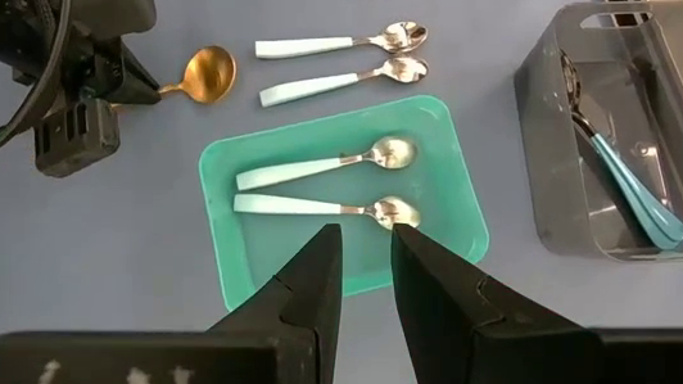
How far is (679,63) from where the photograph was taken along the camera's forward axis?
0.349 meters

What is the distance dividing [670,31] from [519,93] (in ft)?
0.402

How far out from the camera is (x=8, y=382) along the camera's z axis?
0.033 metres

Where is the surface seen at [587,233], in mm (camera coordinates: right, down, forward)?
(169, 28, 291)

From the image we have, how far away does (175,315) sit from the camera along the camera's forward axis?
1.096 feet

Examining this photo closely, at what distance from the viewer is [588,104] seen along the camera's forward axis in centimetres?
37.9

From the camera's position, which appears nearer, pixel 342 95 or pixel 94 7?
pixel 94 7

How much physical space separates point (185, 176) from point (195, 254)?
67mm

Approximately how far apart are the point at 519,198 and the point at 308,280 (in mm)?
336

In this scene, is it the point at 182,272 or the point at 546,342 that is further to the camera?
the point at 182,272

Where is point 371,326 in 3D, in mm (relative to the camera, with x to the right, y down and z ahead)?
(24, 108, 341)

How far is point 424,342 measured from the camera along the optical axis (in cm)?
8.3

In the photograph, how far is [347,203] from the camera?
0.356 meters

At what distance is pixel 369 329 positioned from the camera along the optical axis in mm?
340

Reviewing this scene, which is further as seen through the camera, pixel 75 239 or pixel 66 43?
pixel 75 239

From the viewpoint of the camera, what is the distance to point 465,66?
0.387 m

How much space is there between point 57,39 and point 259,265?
0.685 ft

